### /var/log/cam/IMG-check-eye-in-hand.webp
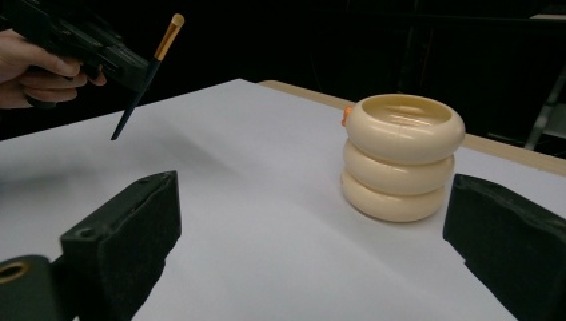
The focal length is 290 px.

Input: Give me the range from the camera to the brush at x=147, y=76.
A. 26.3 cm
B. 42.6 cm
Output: A. 26.3 cm
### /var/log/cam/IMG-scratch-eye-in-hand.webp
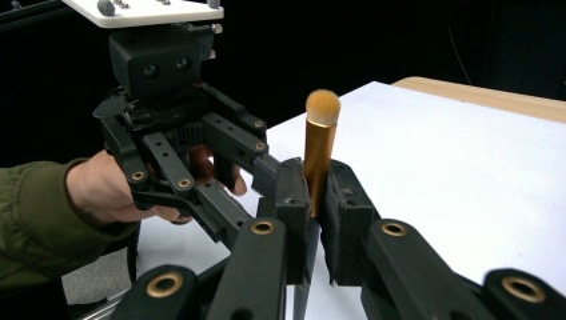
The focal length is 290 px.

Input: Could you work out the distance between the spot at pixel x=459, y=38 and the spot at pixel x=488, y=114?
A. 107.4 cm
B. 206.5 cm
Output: A. 107.4 cm
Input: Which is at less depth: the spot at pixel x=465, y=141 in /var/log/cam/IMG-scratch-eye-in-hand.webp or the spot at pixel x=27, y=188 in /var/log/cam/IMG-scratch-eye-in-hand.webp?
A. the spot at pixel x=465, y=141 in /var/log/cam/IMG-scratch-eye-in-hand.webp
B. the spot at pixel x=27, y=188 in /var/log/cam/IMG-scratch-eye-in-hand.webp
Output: B. the spot at pixel x=27, y=188 in /var/log/cam/IMG-scratch-eye-in-hand.webp
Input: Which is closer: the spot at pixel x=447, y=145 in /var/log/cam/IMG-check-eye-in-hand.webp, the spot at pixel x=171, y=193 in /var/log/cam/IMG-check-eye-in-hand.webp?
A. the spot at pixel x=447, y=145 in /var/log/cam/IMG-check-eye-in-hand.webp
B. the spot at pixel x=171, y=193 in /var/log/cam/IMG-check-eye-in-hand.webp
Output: B. the spot at pixel x=171, y=193 in /var/log/cam/IMG-check-eye-in-hand.webp
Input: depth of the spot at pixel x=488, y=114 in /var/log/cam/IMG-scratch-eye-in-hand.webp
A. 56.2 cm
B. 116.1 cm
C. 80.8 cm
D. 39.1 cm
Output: D. 39.1 cm
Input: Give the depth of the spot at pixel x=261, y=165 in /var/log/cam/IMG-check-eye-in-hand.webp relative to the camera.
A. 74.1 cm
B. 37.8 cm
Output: B. 37.8 cm
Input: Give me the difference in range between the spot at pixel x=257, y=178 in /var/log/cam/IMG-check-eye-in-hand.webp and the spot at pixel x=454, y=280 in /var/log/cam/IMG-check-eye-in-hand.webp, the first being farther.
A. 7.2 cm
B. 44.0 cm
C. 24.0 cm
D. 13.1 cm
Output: D. 13.1 cm
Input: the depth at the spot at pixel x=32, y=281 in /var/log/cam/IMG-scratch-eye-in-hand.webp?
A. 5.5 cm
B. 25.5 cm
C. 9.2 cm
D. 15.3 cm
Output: B. 25.5 cm
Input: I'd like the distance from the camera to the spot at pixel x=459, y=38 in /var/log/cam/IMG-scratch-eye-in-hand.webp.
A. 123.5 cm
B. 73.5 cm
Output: A. 123.5 cm
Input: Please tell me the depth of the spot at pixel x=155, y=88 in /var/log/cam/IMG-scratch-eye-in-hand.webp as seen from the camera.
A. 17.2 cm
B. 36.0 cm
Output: A. 17.2 cm
